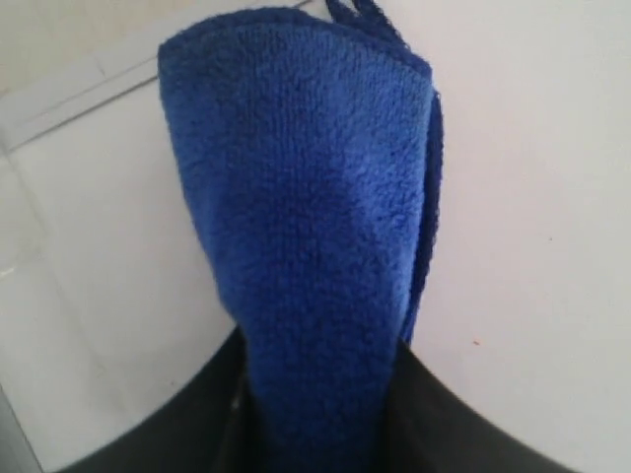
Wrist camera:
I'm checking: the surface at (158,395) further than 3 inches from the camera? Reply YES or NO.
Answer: YES
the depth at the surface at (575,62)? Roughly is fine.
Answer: 6 inches
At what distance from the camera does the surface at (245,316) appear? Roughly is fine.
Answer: 4 inches
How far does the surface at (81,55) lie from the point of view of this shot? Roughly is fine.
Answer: 6 inches
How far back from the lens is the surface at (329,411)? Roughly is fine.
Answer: 3 inches
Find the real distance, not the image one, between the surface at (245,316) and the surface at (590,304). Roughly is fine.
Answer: 4 inches
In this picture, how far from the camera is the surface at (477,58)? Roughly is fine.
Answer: 6 inches
